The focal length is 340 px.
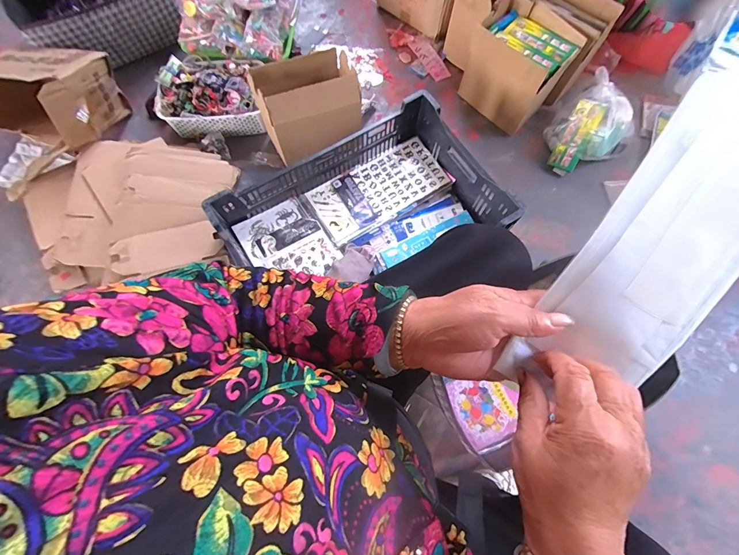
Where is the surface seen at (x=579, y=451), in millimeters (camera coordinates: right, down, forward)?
(123, 102, 198)

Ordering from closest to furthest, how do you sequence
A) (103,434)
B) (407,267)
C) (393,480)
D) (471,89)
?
1. (103,434)
2. (393,480)
3. (407,267)
4. (471,89)

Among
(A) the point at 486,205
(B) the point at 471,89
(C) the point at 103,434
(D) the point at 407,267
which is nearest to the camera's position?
(C) the point at 103,434

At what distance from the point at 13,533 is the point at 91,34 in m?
1.30

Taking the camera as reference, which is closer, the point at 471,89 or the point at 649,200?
the point at 649,200

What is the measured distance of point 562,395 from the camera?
217mm

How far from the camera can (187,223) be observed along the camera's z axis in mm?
838

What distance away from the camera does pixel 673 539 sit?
2.358 ft

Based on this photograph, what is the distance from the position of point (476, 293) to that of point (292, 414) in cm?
15.2

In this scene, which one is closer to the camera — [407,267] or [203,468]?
[203,468]

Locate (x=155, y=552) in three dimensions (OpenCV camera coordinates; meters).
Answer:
(-0.086, 0.110, 0.135)

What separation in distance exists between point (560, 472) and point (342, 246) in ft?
2.29

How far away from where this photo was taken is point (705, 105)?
220 mm

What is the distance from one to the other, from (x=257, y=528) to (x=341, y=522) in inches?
2.21

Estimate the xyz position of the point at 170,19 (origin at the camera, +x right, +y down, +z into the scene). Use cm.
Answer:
(-60.6, -78.5, 102.9)

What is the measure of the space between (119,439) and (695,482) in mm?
1111

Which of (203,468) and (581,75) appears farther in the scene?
(581,75)

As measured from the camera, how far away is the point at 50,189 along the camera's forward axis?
91.9 cm

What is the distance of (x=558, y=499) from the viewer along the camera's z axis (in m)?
0.20

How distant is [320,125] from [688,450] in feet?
3.83

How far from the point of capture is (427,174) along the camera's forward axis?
90.5cm

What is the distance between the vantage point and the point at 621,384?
0.732ft

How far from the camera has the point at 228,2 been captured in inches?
34.99
